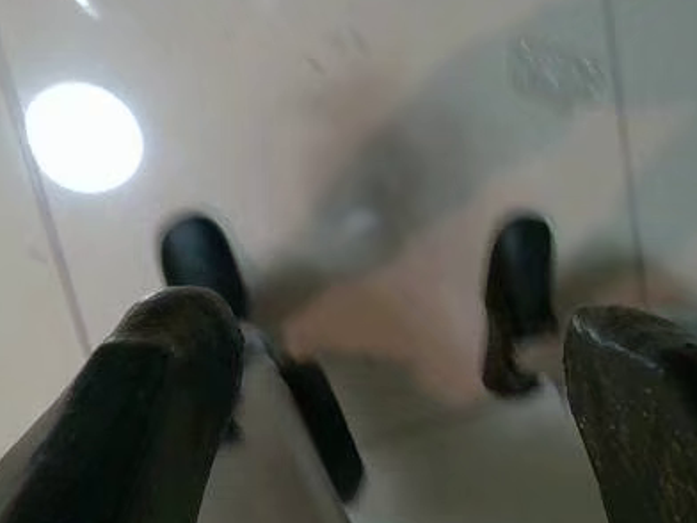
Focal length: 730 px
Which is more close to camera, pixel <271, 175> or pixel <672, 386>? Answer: Pixel <672, 386> is closer.
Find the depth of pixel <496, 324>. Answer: Approximately 60.4 centimeters.
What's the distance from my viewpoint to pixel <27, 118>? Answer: Estimated at 60.6 centimeters.
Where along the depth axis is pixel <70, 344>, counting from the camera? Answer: That's 64.1 centimeters.
